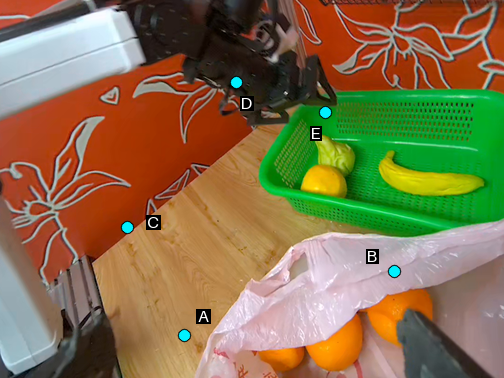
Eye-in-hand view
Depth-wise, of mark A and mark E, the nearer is mark A.
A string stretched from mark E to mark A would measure 47.0 centimeters.
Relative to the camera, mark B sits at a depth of 30.3 centimeters.
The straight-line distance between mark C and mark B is 65.6 centimeters.
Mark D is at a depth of 37.7 centimeters.
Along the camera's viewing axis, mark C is 79.0 centimeters out.
